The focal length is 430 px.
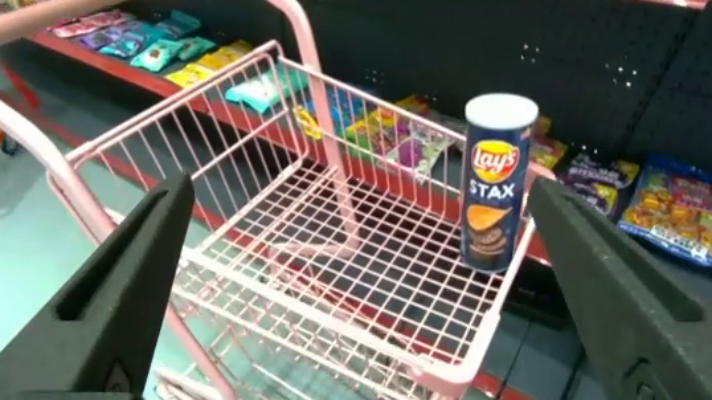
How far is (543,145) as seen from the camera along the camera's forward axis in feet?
2.896

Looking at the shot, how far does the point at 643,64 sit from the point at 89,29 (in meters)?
1.512

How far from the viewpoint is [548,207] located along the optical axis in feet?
0.392

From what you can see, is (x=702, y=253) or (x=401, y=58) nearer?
(x=702, y=253)

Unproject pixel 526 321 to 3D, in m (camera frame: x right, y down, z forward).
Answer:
(0.409, 0.293, 1.055)

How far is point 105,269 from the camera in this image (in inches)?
3.51

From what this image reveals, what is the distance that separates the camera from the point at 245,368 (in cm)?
103.9

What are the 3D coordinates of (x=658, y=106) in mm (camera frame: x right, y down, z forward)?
(535, -165, 791)

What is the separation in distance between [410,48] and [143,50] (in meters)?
0.789

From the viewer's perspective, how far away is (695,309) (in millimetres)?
83

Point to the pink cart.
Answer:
(82,11)

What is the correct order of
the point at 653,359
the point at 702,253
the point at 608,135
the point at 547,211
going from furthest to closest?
the point at 608,135 → the point at 702,253 → the point at 547,211 → the point at 653,359

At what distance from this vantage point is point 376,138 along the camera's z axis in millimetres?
876

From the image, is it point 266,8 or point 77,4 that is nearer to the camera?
point 77,4

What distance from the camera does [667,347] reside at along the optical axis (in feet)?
0.252

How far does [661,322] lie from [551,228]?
0.041 meters

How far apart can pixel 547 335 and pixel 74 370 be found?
44.31 inches

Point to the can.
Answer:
(495, 180)

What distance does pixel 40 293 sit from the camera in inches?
50.12
